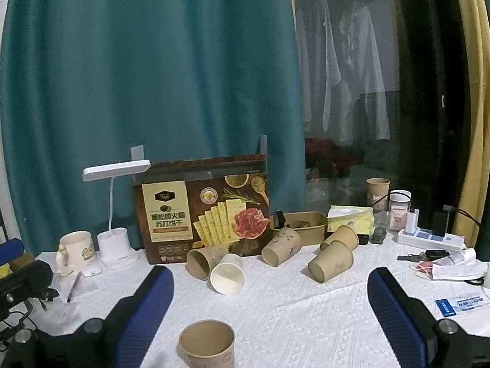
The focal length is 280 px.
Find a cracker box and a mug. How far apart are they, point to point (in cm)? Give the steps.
Cracker box: at (208, 202), depth ≈ 65.4 cm
Mug: at (76, 251), depth ≈ 58.3 cm
Difference in the image plane ≈ 38.4 cm
Depth difference = 65.4 − 58.3 = 7.1 cm
Distance = √(difference in the image plane² + depth difference²) = √(38.4² + 7.1²) = 39.1 cm
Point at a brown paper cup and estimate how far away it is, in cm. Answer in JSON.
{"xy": [206, 342], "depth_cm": 34.7}
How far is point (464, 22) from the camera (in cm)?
72.8
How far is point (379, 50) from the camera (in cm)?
131.1
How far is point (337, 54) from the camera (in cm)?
118.0
